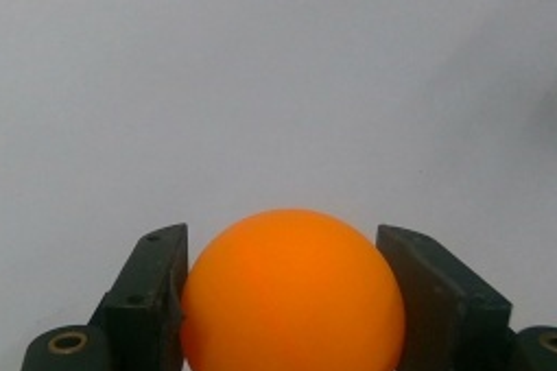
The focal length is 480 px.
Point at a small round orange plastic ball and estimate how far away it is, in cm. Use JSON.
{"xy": [293, 337], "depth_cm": 7.8}
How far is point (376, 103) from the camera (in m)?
0.244
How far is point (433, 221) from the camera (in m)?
0.201
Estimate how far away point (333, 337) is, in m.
0.078
